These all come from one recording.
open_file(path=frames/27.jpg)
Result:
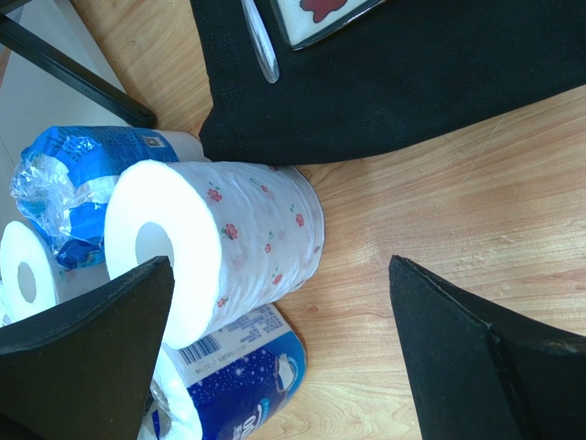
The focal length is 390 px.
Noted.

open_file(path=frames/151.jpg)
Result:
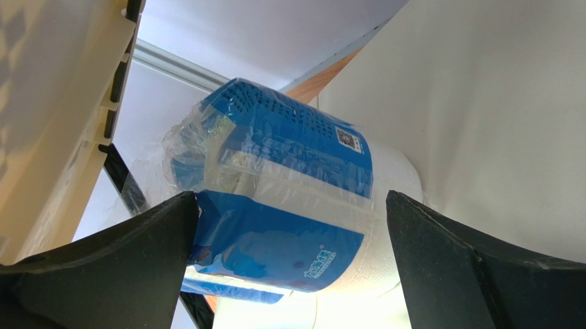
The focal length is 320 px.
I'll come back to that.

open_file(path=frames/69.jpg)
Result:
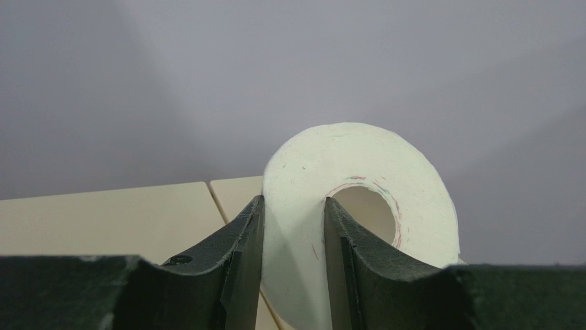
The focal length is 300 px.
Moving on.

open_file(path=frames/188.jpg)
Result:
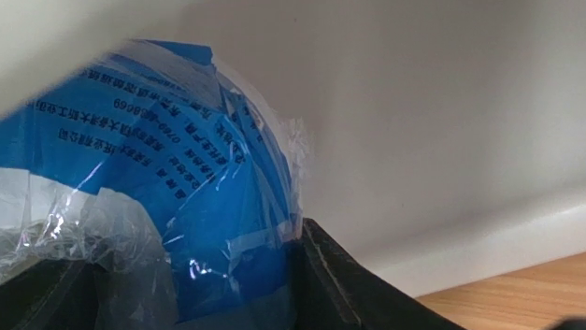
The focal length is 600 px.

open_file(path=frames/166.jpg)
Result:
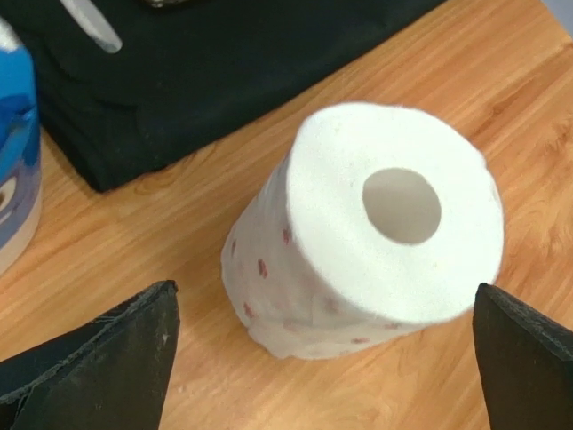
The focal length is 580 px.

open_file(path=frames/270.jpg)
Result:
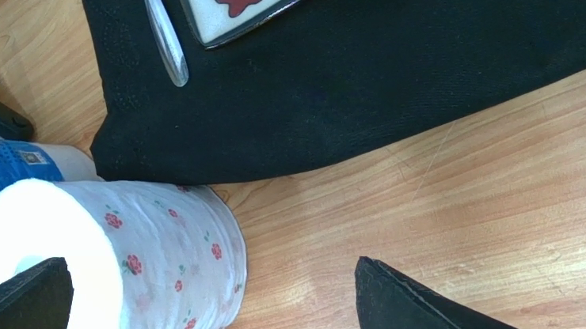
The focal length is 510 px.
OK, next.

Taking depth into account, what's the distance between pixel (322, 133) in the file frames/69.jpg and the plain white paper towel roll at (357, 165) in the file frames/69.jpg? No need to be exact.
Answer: Roughly 1 inch in a straight line.
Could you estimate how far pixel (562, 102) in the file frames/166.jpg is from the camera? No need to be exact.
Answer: Approximately 19 inches.
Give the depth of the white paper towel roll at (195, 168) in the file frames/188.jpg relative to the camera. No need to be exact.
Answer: That's 4 inches.
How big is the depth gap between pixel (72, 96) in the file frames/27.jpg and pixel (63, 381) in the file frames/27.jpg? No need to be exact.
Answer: 14 inches.
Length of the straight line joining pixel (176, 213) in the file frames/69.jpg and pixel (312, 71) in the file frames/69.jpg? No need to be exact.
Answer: The distance is about 10 inches.
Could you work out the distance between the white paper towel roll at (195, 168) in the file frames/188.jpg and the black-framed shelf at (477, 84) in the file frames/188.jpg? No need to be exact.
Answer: ~6 inches
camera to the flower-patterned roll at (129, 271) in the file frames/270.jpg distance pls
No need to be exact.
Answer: Estimated at 8 inches.
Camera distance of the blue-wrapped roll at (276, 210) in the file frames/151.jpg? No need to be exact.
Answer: The blue-wrapped roll at (276, 210) in the file frames/151.jpg sits about 6 inches away.
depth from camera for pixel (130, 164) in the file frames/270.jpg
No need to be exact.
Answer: I'd estimate 11 inches.
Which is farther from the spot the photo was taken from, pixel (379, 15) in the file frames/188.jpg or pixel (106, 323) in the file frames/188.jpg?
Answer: Pixel (379, 15) in the file frames/188.jpg is the more distant one.
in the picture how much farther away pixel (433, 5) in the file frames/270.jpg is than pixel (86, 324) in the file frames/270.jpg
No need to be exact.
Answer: The gap is 2 inches.
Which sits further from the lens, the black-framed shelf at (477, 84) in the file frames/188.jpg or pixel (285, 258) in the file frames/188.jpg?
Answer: The black-framed shelf at (477, 84) in the file frames/188.jpg lies farther out.
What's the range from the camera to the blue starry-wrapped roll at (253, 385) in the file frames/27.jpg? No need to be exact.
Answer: It's about 11 inches away.
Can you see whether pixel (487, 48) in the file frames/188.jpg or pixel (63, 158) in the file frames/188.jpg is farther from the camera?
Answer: Pixel (487, 48) in the file frames/188.jpg lies farther out.
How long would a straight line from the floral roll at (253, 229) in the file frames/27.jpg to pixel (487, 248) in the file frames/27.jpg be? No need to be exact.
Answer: It's about 5 inches.
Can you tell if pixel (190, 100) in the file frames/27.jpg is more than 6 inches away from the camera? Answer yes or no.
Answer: yes
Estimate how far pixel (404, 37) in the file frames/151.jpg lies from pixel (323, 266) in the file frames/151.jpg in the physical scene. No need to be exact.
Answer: Just about 8 inches.
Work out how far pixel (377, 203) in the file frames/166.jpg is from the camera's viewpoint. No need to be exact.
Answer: Depth: 10 inches.
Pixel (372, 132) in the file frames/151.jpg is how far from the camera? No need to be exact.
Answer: It's roughly 10 inches from the lens.
